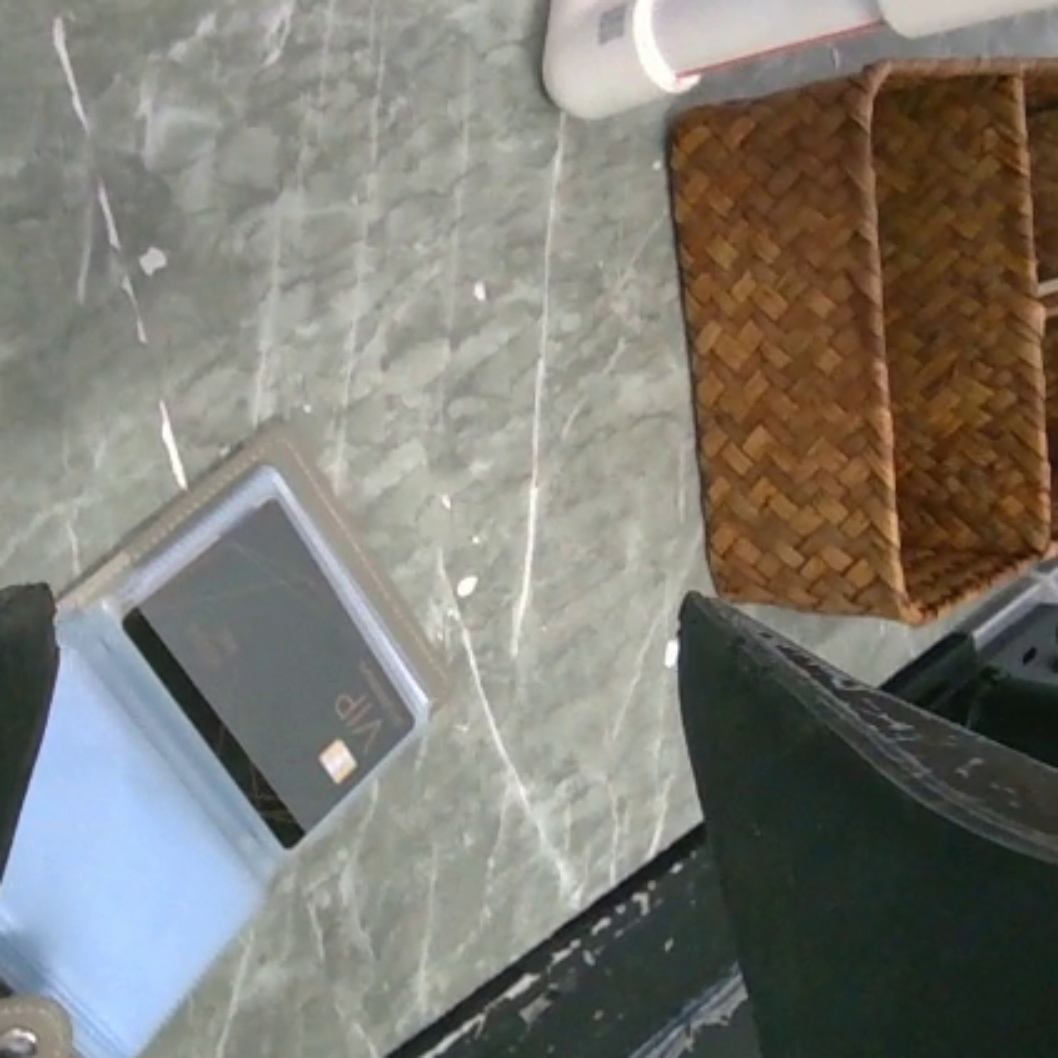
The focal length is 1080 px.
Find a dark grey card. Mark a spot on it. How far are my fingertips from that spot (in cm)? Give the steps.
Where the fingertips would meet: pixel (363, 614), depth ≈ 14.9 cm
Dark grey card: pixel (243, 631), depth ≈ 29.0 cm
Forward = object depth − fingertip depth = 29.0 − 14.9 = 14.1 cm
Right of the fingertips ≈ -3.8 cm
Down from the fingertips ≈ 2.1 cm
Straight-line distance = √(forward² + right² + down²) = √(14.1² + (-3.8)² + 2.1²) = 14.8 cm
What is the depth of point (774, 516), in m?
0.390
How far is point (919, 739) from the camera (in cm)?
9.2
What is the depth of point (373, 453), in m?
0.327
